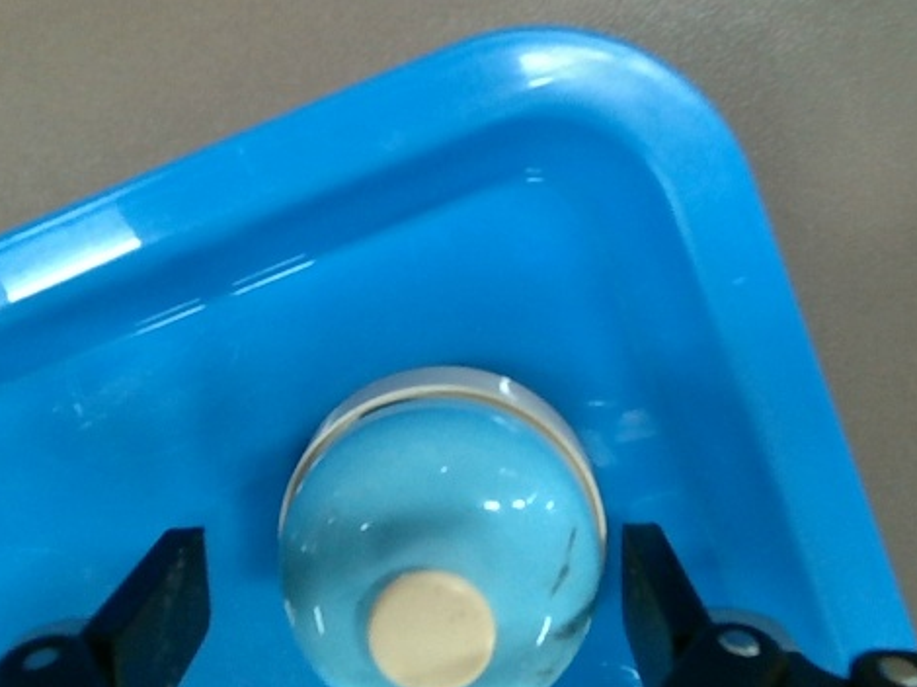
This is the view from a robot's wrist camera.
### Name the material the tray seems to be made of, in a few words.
Smooth, shiny plastic

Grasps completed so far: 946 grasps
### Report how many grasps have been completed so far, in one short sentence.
So far, 946 grasps have been completed.

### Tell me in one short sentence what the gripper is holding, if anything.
The gripper does not appear to be holding anything.

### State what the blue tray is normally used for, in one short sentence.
It is normally used for holding or carrying things.

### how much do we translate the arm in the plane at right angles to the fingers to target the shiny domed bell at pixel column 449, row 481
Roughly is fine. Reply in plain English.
0 inches to the right and 1 inch up to line up with the shiny domed bell at pixel column 449, row 481.

